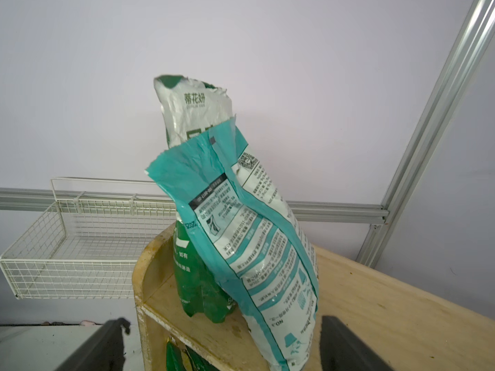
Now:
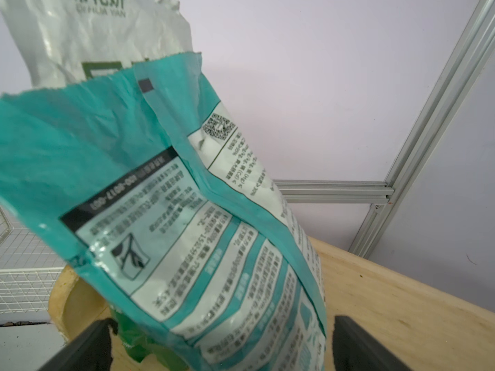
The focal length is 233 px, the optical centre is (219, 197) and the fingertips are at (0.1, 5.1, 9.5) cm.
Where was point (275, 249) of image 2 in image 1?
[283, 234]
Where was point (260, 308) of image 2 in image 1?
[275, 262]
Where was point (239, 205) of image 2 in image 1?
[261, 208]
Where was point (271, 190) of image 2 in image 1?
[281, 201]
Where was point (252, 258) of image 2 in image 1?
[270, 236]
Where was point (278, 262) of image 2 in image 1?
[285, 241]
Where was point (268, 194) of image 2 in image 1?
[279, 203]
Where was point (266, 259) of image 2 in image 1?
[278, 238]
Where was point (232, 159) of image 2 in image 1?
[256, 181]
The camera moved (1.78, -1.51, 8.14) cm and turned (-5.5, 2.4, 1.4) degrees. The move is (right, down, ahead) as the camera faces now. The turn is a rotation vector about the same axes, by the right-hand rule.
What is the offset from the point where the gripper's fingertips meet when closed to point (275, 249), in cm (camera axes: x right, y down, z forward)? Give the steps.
Match in image 1: (283, 234)
Lens distortion: small
With the camera's turn undone = (283, 234) rotated by (5.5, -2.4, -1.4) degrees = (273, 210)
Disparity in y = 210 - 249 = -39 px
Pixels from centre = 210 - 197 = 13 px
Depth = (focal length * move down - pixels from centre * move ahead) / disparity = (233 * (-1.51) - 13 * 8.14) / (-39) = (-351.83 - 105.82) / (-39) = -457.65 / (-39) = 11.7 cm
Right of the camera ~ 2.9 cm
Down from the camera ~ 2.4 cm
From the fingertips = (right, down, depth) - fingertips = (2.9, 2.4, 11.7) - (0.1, 5.1, 9.5) = (2.8, -2.7, 2.2) cm
Would the fingertips close on that exact spot? no
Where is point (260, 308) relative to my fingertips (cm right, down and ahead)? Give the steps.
Match in image 1: (275, 262)
Lens distortion: small
With the camera's turn undone = (275, 262) rotated by (5.5, -2.4, -1.4) degrees = (265, 237)
Disparity in y = 237 - 308 = -71 px
Pixels from centre = 237 - 197 = 40 px
Depth = (focal length * move down - pixels from centre * move ahead) / disparity = (233 * (-1.51) - 40 * 8.14) / (-71) = (-351.83 - 325.6) / (-71) = -677.43 / (-71) = 9.5 cm
Right of the camera ~ 1.7 cm
Down from the camera ~ 4.3 cm
From the fingertips = (right, down, depth) - fingertips = (1.7, 4.3, 9.5) - (0.1, 5.1, 9.5) = (1.6, -0.8, 0.0) cm
Would the fingertips close on that exact spot? yes
